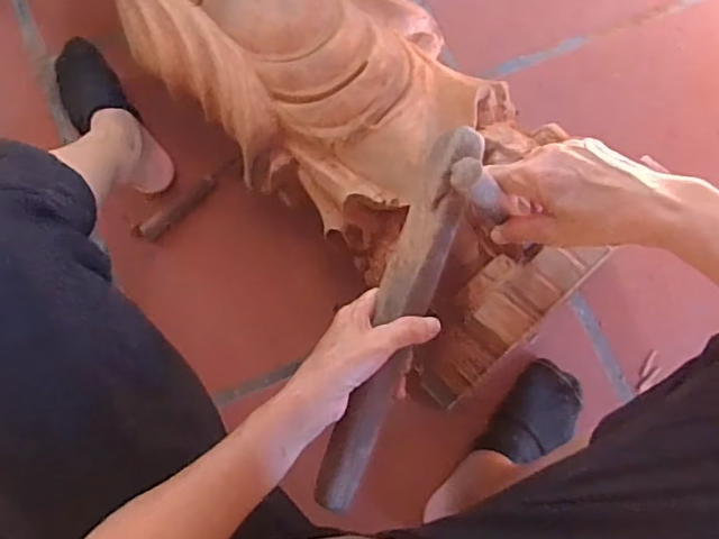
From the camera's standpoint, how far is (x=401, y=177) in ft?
1.979

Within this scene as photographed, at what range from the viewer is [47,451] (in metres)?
0.416

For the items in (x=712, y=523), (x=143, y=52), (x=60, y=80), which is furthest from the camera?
(x=60, y=80)

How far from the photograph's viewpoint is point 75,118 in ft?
2.678

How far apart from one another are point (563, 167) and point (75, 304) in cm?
34.3

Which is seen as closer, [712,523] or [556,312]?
[712,523]

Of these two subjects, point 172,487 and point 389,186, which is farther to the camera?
point 389,186

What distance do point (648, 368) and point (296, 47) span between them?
21.44 inches

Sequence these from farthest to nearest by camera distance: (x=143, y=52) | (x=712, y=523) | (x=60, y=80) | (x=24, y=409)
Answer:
1. (x=60, y=80)
2. (x=143, y=52)
3. (x=24, y=409)
4. (x=712, y=523)

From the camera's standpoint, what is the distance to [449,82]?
25.65 inches

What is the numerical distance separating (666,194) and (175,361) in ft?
1.227

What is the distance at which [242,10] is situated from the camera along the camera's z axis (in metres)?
0.667

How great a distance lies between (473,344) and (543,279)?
0.083 meters

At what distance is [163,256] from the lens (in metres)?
0.812

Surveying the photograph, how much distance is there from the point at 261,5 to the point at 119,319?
371 millimetres

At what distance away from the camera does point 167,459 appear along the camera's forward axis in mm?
458

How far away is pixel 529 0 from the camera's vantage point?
875mm

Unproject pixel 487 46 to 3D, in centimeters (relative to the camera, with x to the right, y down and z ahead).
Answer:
(17.7, -30.9, 87.3)

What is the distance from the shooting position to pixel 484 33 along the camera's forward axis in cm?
88.0

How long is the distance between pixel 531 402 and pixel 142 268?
0.504 metres

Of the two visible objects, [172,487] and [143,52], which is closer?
[172,487]

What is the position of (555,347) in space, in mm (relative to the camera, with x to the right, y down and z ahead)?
(238, 95, 762)

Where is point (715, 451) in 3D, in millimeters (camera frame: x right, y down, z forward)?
(212, 109, 374)
